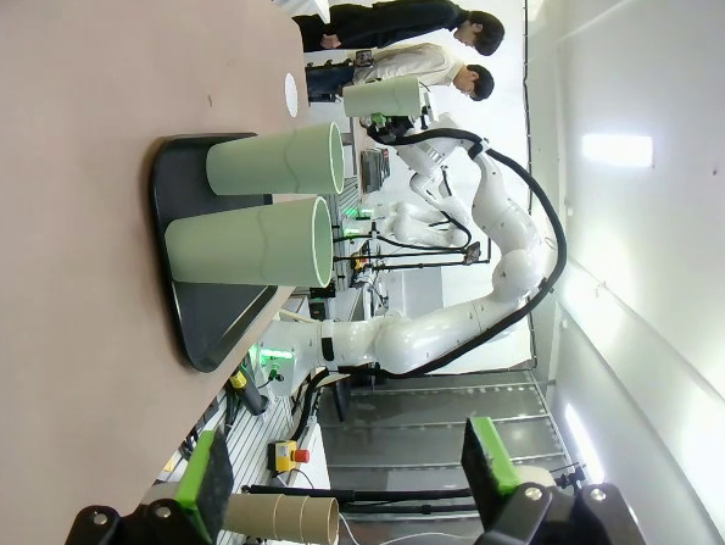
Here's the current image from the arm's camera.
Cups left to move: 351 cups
> Does the cups seen at (260,239) or the spot at pixel (693,55) sit farther from the camera? Answer in a sentence.
The spot at pixel (693,55), it's more distant.
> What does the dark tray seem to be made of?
It looks like it is made of smooth black plastic.
> Nearer to camera: the spot at pixel (388,473), or the spot at pixel (291,277)? Tell me briefly.
the spot at pixel (291,277)
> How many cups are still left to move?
351 cups
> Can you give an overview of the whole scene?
The image is turned sideways and shows a table with two pale green cups on a black tray, while a white robot arm holds a similar cup nearby. Two people stand in the background of a bright room with more robot equipment. Black gripper fingers with green pads show at the edge of the view.
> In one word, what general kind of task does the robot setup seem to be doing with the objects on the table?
Sorting
> Which one's nearer, the spot at pixel (633,343) or the spot at pixel (578,188)? Answer in a sentence.
The spot at pixel (633,343) is closer.
> How far does the spot at pixel (412,423) lie from the point of view of this shot? Roughly is fine. Tell me briefly.
Approximately 440 cm.
